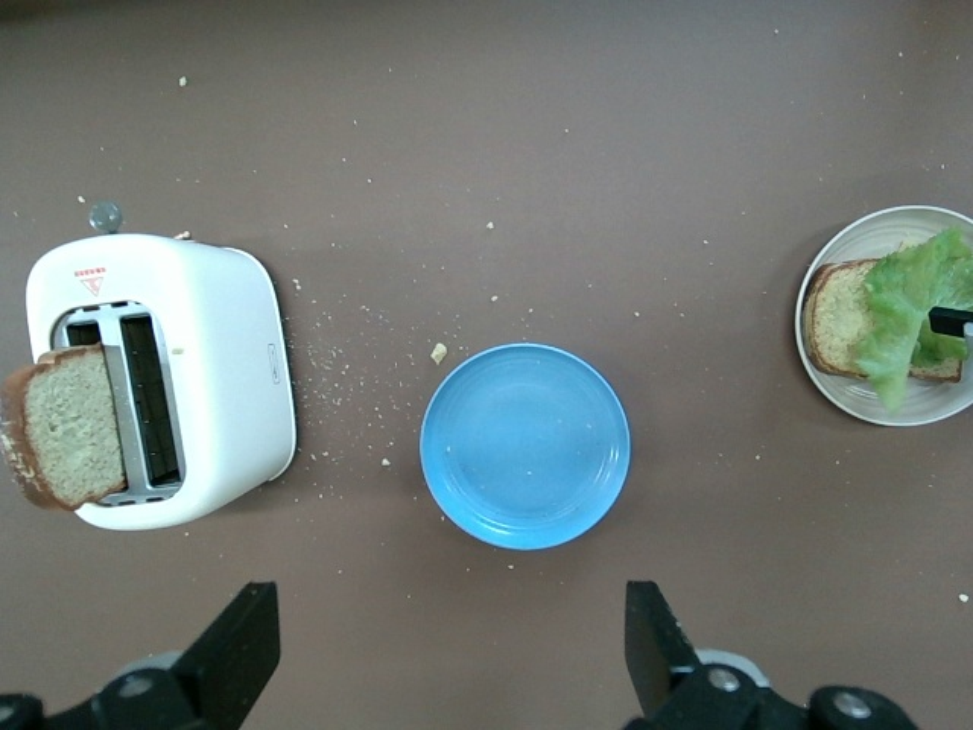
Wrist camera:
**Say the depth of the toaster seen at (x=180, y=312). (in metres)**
From the viewpoint of this photo, the toaster seen at (x=180, y=312) is 0.422 metres away.

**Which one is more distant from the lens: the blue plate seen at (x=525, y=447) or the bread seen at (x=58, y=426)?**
Depth comparison of the blue plate seen at (x=525, y=447) and the bread seen at (x=58, y=426): the farther is the blue plate.

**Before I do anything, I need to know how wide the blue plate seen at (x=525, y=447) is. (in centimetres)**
The physical width of the blue plate seen at (x=525, y=447) comes out to 19.8 centimetres.

